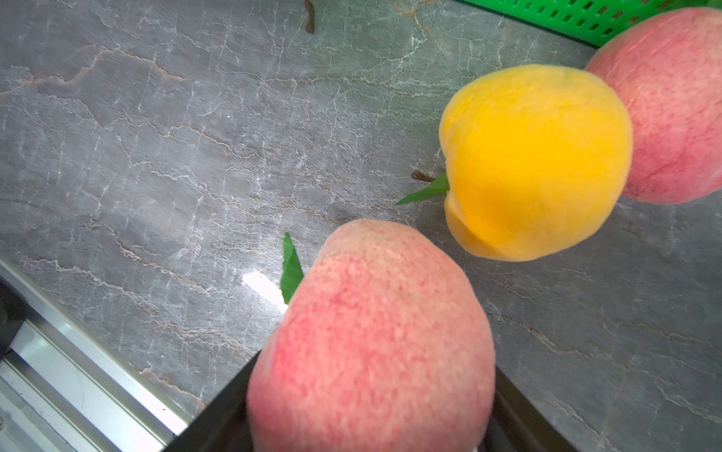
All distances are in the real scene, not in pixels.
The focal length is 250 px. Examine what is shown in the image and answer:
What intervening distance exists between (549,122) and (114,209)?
0.892 ft

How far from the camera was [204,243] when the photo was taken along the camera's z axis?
7.01 inches

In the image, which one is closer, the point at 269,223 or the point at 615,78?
the point at 615,78

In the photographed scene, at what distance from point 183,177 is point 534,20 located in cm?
25.6

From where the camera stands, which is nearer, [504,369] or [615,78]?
[615,78]

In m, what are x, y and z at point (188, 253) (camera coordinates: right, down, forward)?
(-0.124, 0.021, 0.179)

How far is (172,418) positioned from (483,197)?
0.745 ft

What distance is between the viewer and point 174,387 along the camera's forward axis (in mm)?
171

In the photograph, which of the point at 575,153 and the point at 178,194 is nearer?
the point at 575,153

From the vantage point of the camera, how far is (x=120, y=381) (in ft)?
0.571

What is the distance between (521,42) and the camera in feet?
0.539

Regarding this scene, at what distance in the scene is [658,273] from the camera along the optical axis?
143 mm

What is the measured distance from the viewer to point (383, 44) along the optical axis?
176 mm

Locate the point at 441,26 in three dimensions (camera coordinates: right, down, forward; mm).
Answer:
(52, -122, 172)

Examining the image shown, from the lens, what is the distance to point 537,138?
8.7 cm

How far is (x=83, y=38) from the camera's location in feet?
0.683

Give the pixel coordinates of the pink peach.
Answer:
(370, 337)

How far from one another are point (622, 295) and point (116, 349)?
12.86 inches
